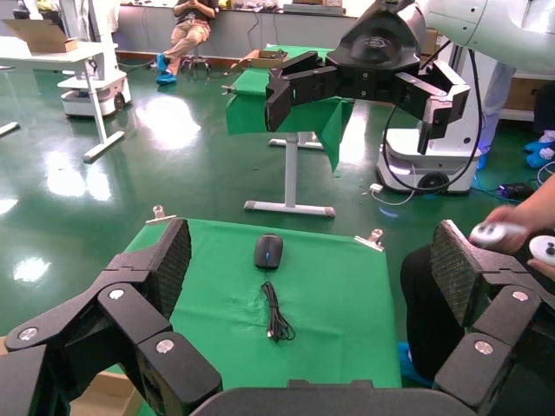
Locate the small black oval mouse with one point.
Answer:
(269, 251)

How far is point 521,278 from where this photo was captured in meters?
0.114

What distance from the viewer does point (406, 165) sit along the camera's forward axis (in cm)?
279.5

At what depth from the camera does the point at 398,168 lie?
2.840 m

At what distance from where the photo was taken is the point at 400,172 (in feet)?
9.283
